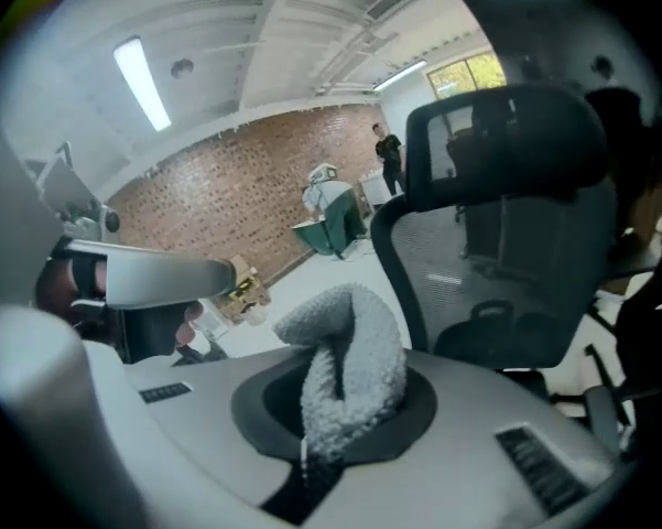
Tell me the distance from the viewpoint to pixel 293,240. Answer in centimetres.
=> 298.9 centimetres.
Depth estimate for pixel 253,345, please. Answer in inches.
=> 70.1 inches.
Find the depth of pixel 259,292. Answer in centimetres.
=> 236.0 centimetres.
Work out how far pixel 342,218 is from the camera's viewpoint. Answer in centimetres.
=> 234.3 centimetres.
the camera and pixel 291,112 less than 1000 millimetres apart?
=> No.
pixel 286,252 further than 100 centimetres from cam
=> Yes.
